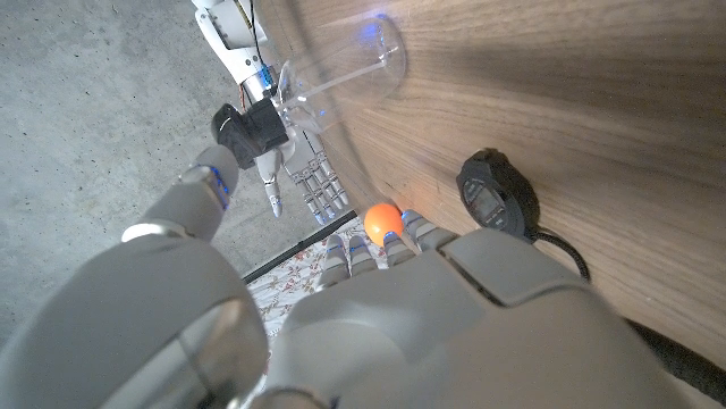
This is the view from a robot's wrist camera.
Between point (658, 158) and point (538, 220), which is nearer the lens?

Point (658, 158)

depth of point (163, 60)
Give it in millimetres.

731 millimeters

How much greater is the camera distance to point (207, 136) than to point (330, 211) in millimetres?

330 millimeters

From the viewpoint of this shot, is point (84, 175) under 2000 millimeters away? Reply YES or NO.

YES

